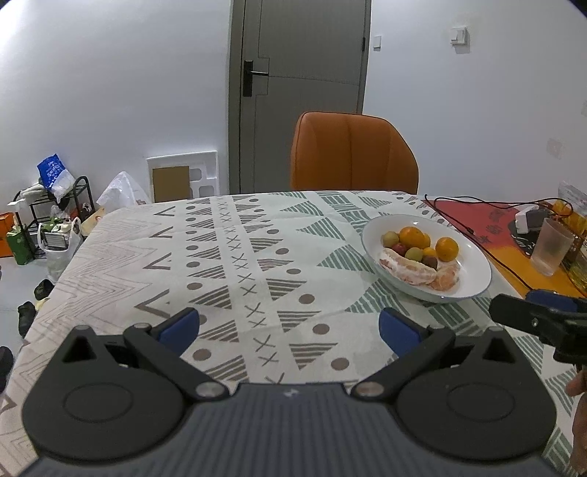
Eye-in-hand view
Query: Camera distance of the table near <121, 279>, in cm? No need to be exact. Tell me briefly.
Result: Estimated at 31 cm.
Query: Looking at this photo, is the surface at <178, 111> farther from the camera than the pale cloth near <235, 264>? (yes/no)
Result: yes
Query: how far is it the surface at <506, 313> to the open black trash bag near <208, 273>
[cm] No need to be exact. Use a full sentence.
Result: I don't see the open black trash bag anywhere in the frame.
